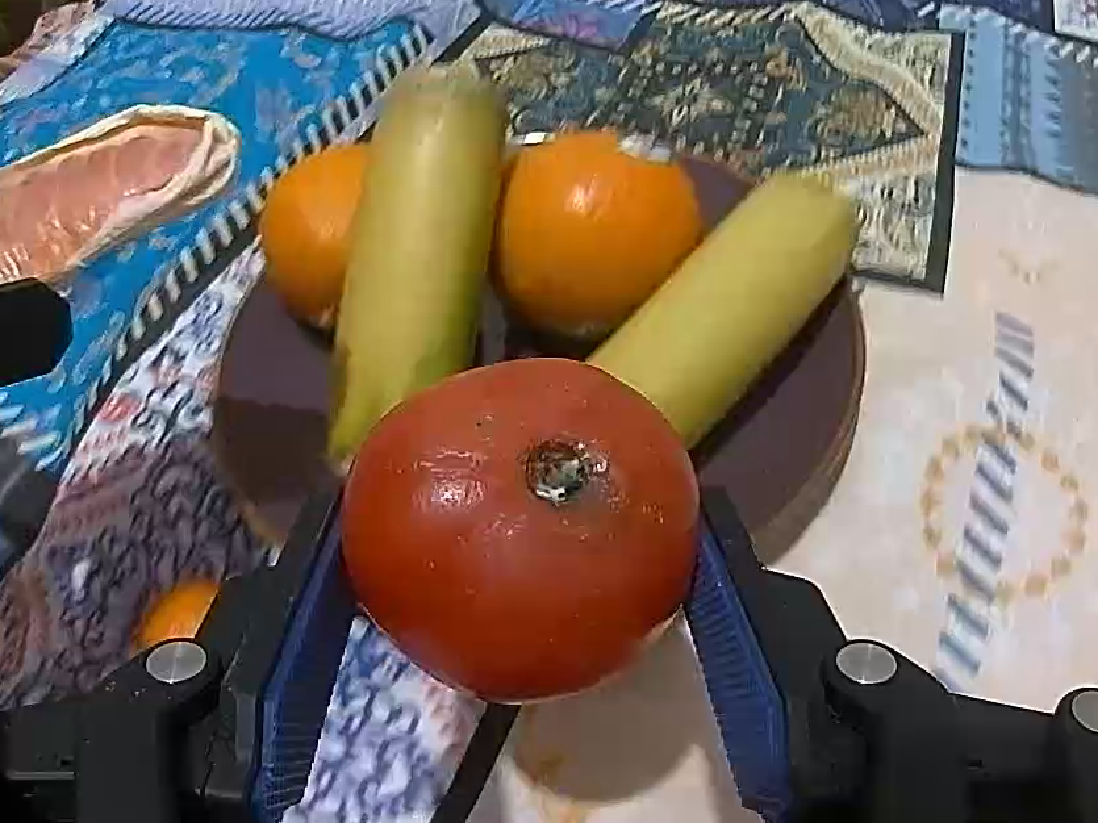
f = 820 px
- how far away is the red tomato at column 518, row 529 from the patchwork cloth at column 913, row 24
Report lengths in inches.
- 15 in
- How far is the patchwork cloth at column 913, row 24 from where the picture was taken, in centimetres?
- Roughly 35 cm.
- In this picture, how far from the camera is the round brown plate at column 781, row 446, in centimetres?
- Depth: 20 cm.
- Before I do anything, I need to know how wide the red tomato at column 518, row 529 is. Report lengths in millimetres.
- About 43 mm, judging by the image.
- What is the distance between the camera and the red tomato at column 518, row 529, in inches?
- About 4 in from the camera.
